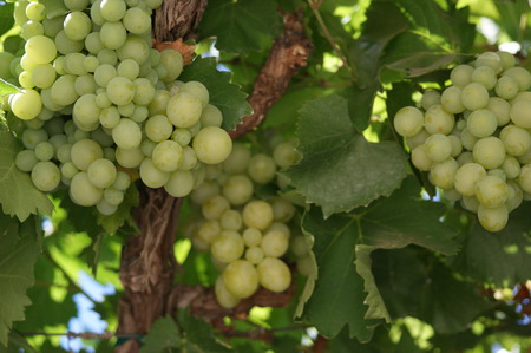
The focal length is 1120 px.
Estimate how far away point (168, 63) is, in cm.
53.6
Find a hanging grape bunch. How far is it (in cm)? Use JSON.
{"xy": [248, 223], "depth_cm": 63.2}
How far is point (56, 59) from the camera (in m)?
0.525
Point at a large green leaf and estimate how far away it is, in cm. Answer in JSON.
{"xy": [373, 233], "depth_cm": 60.5}
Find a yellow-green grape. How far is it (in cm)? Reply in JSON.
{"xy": [241, 279], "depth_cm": 61.8}
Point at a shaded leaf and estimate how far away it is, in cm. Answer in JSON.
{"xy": [342, 159], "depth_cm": 57.8}
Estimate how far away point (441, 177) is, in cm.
54.4
